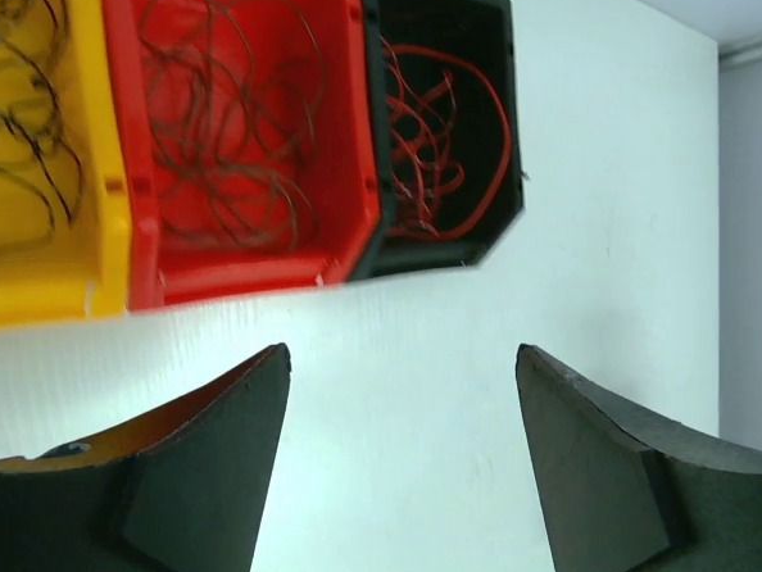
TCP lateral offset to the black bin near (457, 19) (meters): right by 0.034
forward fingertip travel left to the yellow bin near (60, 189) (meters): 0.115
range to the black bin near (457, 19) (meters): 0.331
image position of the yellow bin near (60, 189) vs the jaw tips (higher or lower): higher
